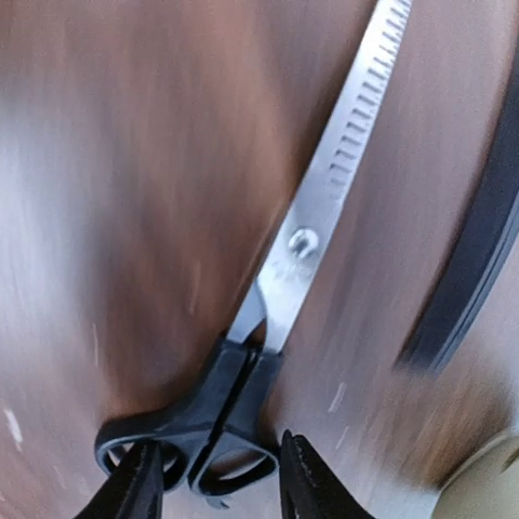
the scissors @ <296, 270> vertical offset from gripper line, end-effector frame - 5.5 cm up
